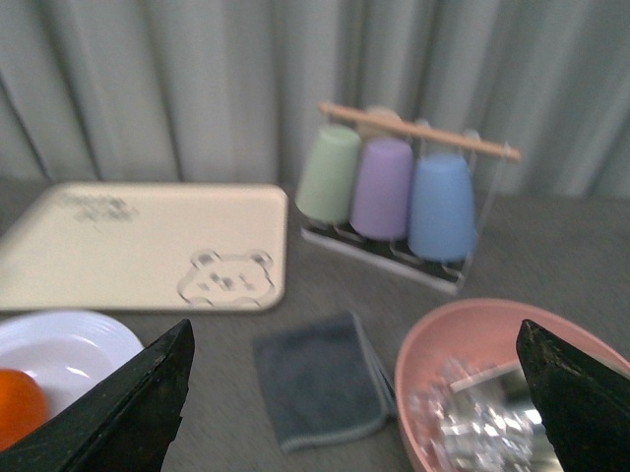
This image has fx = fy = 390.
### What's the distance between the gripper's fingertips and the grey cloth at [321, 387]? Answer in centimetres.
About 30.6 centimetres from the grey cloth at [321, 387].

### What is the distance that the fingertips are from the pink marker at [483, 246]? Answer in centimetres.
This photo doesn't show any pink marker.

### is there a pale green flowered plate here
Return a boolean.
false

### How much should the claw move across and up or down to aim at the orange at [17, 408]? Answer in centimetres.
Approximately 24.8 centimetres left and 20.3 centimetres down.

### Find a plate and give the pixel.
[80, 345]

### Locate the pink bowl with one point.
[453, 336]

